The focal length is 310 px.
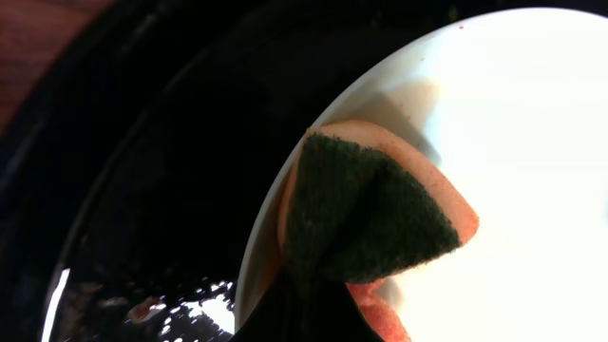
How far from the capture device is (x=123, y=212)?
84 mm

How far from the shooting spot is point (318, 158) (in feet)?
0.273

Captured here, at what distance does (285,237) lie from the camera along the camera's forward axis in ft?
0.279

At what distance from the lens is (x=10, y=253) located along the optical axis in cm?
7.7

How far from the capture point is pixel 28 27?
0.077 metres

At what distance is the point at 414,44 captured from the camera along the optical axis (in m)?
0.094

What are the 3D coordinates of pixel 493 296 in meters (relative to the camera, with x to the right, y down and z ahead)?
(0.074, 0.050, 0.121)

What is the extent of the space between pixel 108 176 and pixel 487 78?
0.119 m

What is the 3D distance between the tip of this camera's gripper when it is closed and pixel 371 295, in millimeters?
27

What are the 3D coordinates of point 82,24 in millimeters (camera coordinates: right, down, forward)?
(-58, -38, 79)

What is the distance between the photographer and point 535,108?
109mm

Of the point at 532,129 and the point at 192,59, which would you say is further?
the point at 532,129

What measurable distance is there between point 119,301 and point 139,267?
1.2cm

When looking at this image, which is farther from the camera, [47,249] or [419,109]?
[419,109]

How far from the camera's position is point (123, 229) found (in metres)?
0.085

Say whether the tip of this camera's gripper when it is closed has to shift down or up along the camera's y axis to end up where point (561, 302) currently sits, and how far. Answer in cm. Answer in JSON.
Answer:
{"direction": "down", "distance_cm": 2.1}

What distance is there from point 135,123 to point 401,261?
0.269 feet

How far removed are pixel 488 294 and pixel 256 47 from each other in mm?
124

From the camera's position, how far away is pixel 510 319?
125mm

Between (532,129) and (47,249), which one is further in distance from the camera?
(532,129)

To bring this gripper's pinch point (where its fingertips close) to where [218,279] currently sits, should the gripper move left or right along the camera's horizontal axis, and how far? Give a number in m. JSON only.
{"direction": "left", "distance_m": 0.026}

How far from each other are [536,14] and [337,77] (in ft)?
0.222

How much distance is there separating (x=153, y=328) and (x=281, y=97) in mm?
80

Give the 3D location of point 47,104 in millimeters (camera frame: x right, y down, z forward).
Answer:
(-64, -17, 76)

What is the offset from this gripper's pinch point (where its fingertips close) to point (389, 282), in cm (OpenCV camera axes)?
(3.1, 0.6, 1.5)
